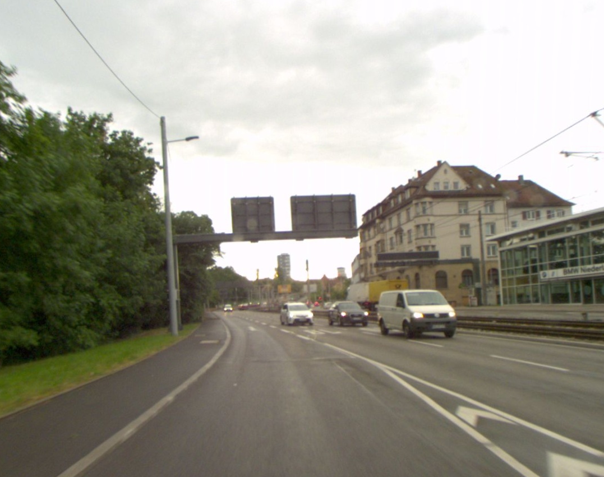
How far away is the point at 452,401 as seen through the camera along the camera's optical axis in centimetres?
789

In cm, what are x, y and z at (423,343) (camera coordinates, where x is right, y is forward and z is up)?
(415, 1779, -368)

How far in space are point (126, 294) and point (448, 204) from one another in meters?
61.7

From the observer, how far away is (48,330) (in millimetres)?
18849

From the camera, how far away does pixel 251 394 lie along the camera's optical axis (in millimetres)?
8993

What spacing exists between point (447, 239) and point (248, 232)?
51814 millimetres

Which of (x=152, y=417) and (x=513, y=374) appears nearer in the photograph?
(x=152, y=417)

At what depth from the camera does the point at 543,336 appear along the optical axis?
723 inches

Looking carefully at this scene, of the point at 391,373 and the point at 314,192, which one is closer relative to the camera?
the point at 391,373

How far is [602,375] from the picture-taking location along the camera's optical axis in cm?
1012

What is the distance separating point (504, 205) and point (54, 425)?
265ft

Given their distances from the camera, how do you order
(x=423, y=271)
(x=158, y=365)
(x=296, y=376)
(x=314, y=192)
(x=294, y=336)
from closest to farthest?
(x=296, y=376)
(x=158, y=365)
(x=294, y=336)
(x=314, y=192)
(x=423, y=271)

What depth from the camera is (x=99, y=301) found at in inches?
803

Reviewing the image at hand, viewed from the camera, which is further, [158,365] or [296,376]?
[158,365]

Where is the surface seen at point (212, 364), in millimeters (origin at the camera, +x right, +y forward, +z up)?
(-2447, 13264, -3371)

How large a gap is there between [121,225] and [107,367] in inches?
553

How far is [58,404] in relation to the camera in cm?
792

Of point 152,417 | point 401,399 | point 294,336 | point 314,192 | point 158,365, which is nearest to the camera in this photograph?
point 152,417

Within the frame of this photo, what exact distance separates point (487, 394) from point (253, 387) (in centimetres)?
424

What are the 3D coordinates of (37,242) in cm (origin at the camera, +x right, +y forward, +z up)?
(-711, 1327, -12)

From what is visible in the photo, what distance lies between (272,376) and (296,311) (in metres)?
24.7

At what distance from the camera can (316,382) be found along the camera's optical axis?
995 centimetres

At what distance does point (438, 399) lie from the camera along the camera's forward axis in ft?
26.4
